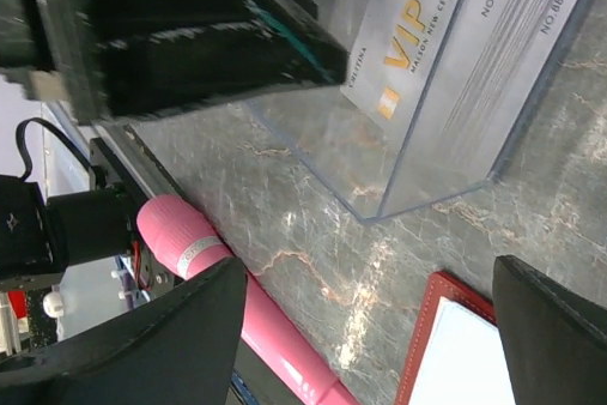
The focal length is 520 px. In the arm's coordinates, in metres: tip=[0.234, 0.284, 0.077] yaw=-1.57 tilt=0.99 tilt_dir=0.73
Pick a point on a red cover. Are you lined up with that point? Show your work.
Red cover: pixel (444, 285)
Spot straight below the gripper: (500, 224)
Gap right in the picture ~ -0.023 m
Gap up in the picture ~ -0.030 m
Picture right, in the arm's axes = (cos(yaw), sin(yaw)) = (cos(-1.57), sin(-1.57)) = (0.001, -1.000)
Picture up, in the arm's axes = (-sin(yaw), cos(yaw)) = (1.000, 0.001)
Move = gap right * picture right + gap up * picture up = -0.023 * (0.001, -1.000) + (-0.030) * (1.000, 0.001) = (-0.030, 0.023) m
New position = tip + move = (0.234, 0.284) + (-0.030, 0.023) = (0.204, 0.307) m
Length of the move = sqrt((-0.030)**2 + 0.023**2) = 0.038 m
Lined up (within 0.02 m)? 0.038 >= 0.02, so no
